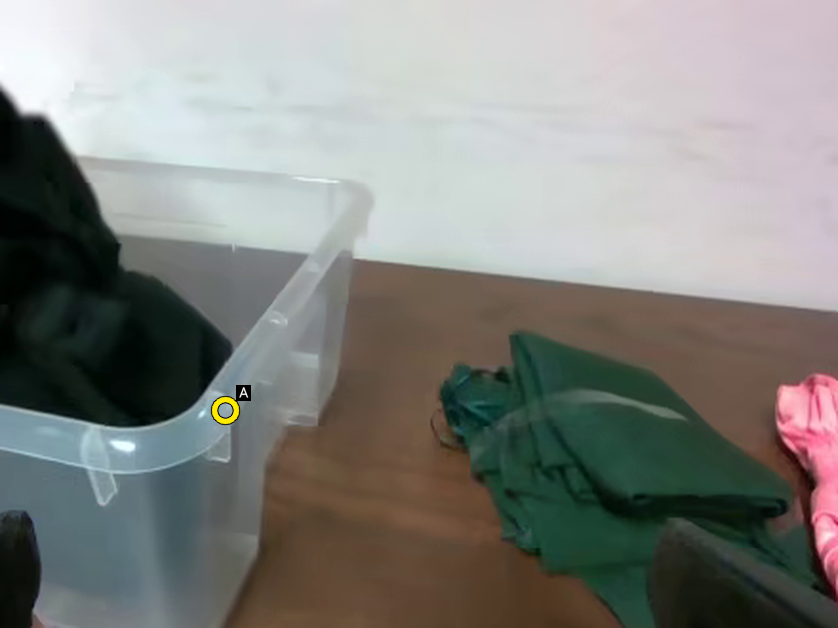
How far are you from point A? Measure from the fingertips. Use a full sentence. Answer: The distance separating point A from the fingertips is 10.2 centimetres.
